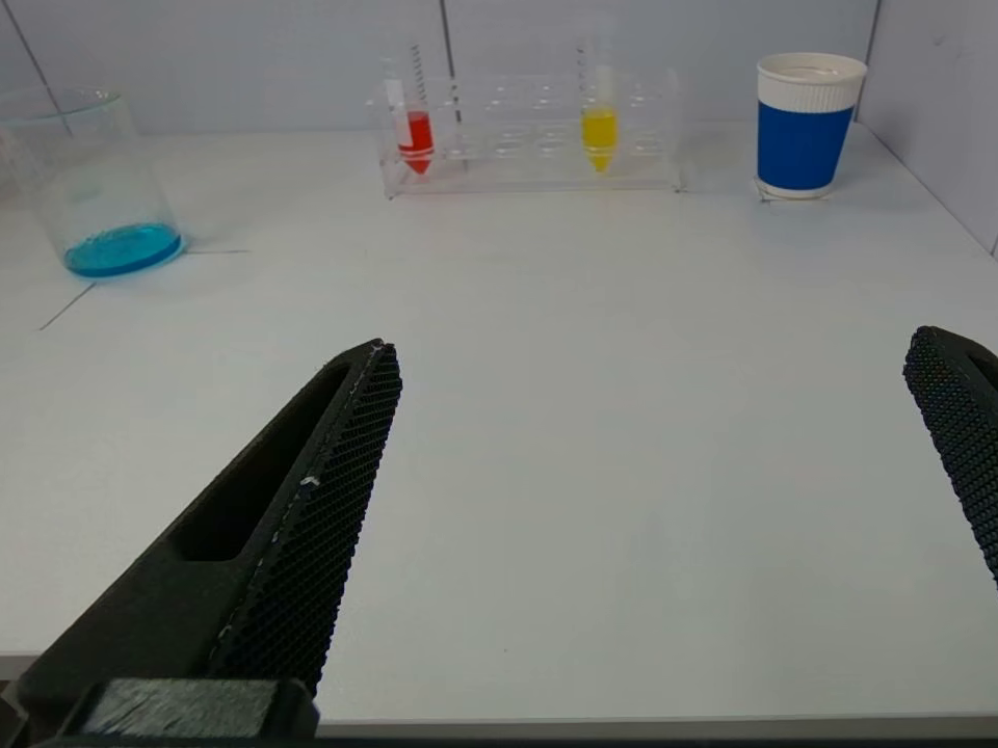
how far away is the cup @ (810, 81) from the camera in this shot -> 460 millimeters
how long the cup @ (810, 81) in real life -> 109 millimeters
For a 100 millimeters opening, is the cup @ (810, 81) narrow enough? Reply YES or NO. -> YES
